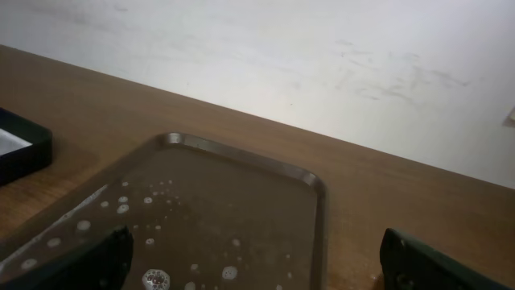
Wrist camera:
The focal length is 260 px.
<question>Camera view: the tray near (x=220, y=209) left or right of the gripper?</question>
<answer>Left.</answer>
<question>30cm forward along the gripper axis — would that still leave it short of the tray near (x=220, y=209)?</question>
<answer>No.</answer>
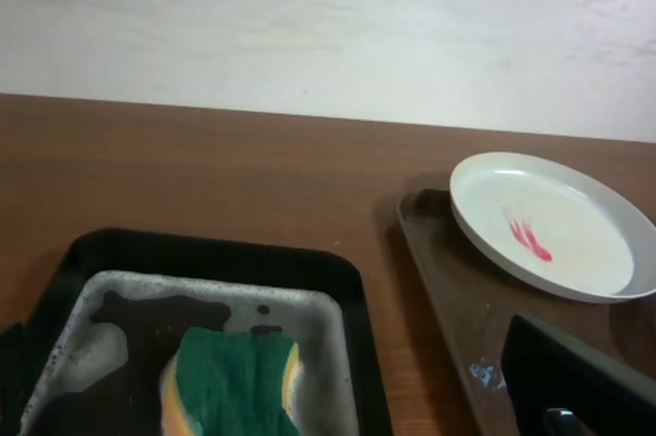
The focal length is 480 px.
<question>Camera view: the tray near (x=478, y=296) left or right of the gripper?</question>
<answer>Right.</answer>
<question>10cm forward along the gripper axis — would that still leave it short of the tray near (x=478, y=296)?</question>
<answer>Yes.</answer>
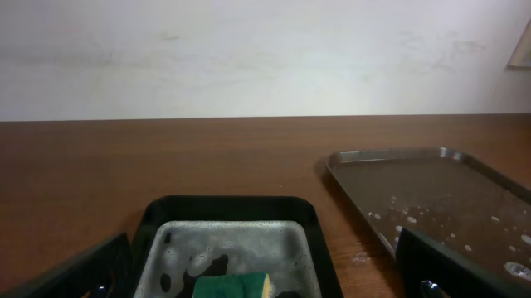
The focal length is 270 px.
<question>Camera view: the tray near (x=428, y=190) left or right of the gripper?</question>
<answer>Right.</answer>
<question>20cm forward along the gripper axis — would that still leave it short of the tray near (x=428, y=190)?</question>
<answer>Yes.</answer>
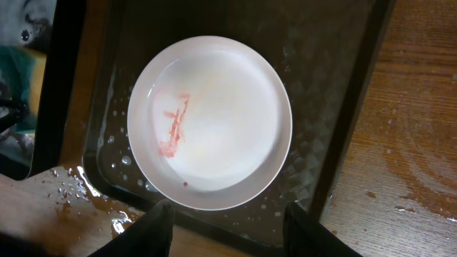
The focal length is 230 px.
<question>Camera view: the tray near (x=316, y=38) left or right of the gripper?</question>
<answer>Right.</answer>
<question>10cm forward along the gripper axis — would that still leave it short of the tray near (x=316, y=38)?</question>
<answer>Yes.</answer>
